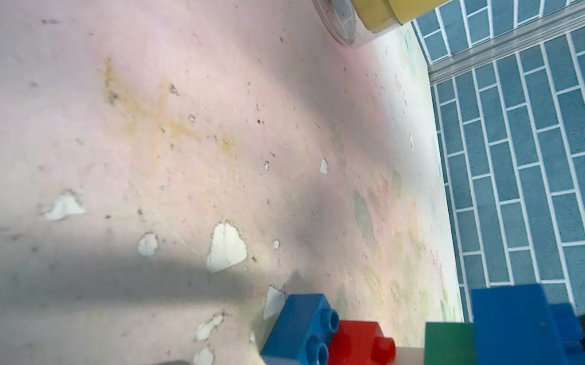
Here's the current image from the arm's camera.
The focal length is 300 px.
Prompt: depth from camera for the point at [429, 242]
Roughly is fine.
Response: About 41 cm.

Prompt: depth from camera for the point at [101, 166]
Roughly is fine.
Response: About 8 cm.

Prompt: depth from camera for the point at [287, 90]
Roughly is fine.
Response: About 17 cm.

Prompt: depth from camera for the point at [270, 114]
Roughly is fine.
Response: About 15 cm.

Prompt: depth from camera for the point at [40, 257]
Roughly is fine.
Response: About 7 cm.

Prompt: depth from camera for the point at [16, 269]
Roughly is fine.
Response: About 6 cm.

